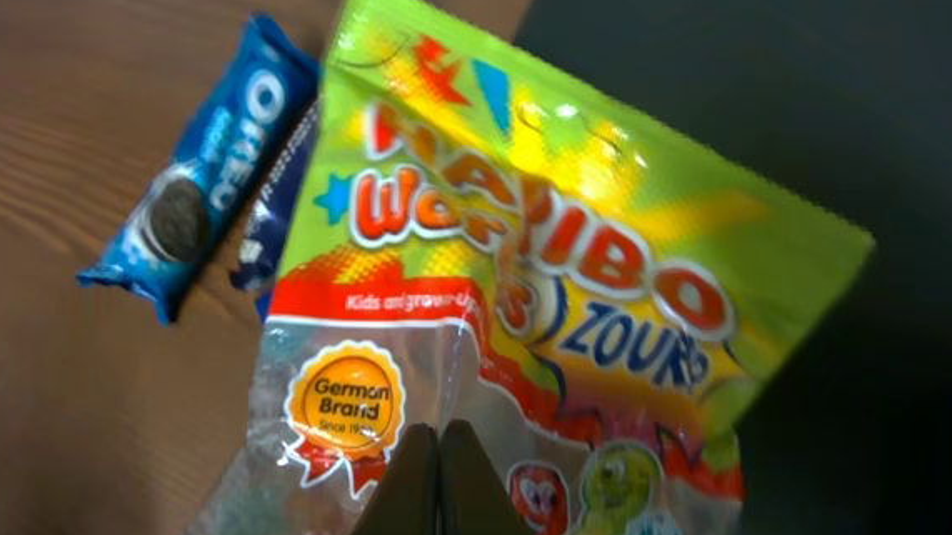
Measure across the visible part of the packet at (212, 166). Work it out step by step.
Actual size ≈ 17.2 cm
Edges: (130, 290), (294, 46)
Size in the image = √((294 − 130)² + (290 − 46)²) = 294 px
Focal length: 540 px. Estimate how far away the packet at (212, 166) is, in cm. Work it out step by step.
Depth = focal length × actual size / size in the image = 540 × 17.2 / 294 = 31.6 cm
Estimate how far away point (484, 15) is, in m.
0.35
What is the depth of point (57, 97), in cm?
41.1
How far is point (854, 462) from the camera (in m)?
0.22
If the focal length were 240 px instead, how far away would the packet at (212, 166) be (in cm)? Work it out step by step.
Depth = focal length × actual size / size in the image = 240 × 17.2 / 294 = 14.0 cm
